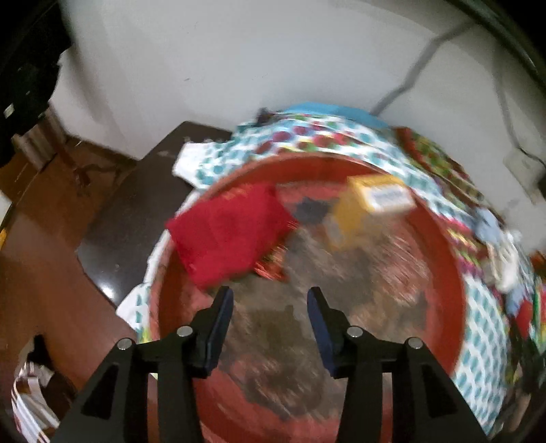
width across the red sock ... 7 cm
camera proximity the yellow box vs the red sock ... the yellow box
the red sock longest visible dimension ... 10 cm
